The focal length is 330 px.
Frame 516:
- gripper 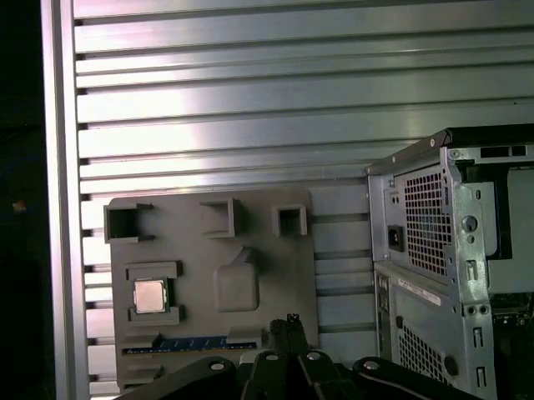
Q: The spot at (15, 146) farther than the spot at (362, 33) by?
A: approx. 85.8 centimeters
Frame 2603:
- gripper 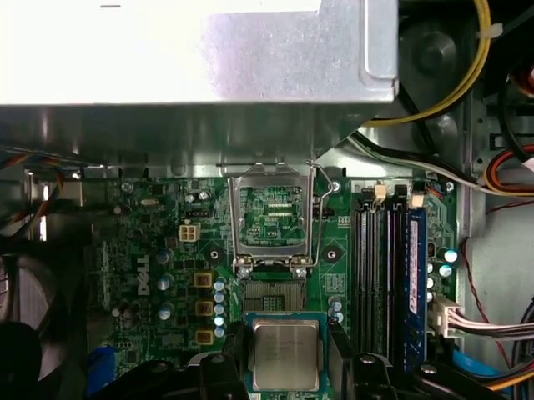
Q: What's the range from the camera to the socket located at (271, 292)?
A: approx. 21.1 centimeters
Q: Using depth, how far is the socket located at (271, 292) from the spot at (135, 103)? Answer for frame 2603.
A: approx. 16.5 centimeters
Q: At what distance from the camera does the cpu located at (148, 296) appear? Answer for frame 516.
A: approx. 34.1 centimeters
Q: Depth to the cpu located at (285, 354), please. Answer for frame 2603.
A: approx. 14.8 centimeters
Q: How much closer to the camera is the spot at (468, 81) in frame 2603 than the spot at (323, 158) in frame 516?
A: 21.2 centimeters
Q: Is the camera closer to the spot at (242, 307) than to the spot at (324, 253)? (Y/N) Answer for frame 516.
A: Y
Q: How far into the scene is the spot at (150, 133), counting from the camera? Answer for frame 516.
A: approx. 36.7 centimeters
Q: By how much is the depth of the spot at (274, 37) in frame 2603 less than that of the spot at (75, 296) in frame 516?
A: 29.3 centimeters
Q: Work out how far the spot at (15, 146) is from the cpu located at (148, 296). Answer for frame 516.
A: approx. 124.7 centimeters
